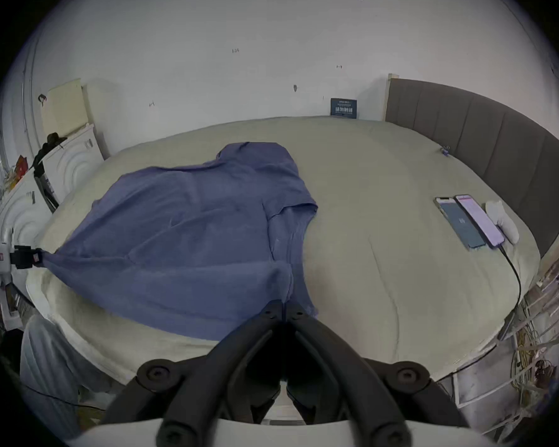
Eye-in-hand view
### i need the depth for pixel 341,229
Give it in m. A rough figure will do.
0.25m

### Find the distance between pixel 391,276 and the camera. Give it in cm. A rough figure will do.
19cm

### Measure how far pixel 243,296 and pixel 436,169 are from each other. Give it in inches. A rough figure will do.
22in

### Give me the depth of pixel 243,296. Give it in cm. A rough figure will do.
17cm

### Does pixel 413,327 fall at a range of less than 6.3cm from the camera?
no

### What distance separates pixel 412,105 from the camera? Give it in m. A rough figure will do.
0.59m

